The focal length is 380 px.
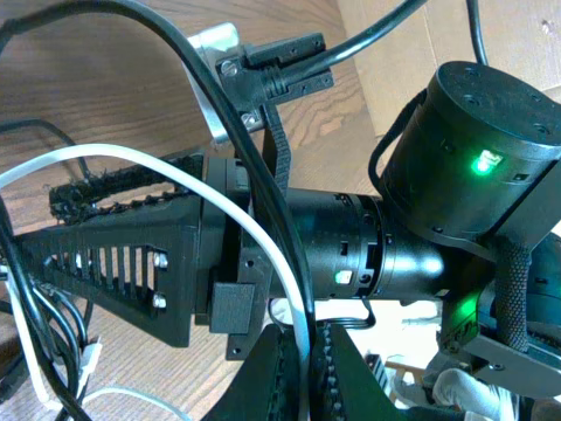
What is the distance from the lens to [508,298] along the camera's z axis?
15.0 cm

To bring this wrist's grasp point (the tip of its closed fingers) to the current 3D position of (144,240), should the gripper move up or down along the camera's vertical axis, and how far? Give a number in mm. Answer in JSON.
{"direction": "up", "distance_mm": 23}

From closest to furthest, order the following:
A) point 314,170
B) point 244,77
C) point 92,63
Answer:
point 244,77, point 92,63, point 314,170

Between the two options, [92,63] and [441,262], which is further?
[92,63]

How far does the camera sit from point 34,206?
0.274 m

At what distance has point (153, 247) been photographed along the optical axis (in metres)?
0.147

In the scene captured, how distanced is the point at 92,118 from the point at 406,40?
0.674m

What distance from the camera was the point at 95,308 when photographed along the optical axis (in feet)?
0.974

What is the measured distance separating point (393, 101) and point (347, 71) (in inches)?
4.90

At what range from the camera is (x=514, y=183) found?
13.5 centimetres

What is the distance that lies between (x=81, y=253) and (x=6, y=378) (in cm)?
15.0

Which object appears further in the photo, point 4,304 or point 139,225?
point 4,304

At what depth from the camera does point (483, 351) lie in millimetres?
158

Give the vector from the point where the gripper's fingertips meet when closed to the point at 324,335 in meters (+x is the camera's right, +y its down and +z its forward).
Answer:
(0.005, -0.006, -0.010)

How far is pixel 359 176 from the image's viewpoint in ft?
2.490

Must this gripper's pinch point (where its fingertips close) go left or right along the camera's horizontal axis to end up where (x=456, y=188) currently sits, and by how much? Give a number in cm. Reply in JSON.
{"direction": "right", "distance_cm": 6.2}

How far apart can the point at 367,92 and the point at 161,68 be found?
1.887 feet

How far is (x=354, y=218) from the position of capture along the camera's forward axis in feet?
0.569

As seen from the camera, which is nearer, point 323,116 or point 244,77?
point 244,77

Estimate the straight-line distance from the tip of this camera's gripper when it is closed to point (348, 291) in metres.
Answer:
0.087

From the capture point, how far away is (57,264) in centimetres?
16.1

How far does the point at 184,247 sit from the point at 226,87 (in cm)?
6.0

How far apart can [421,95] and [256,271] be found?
0.098 m

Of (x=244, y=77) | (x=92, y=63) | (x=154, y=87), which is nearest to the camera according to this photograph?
(x=244, y=77)

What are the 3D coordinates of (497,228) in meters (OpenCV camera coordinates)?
(0.092, 0.008, 0.155)

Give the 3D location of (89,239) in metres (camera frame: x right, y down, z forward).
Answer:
(-0.074, 0.011, 0.152)

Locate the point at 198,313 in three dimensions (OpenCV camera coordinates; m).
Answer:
(-0.034, 0.043, 0.159)
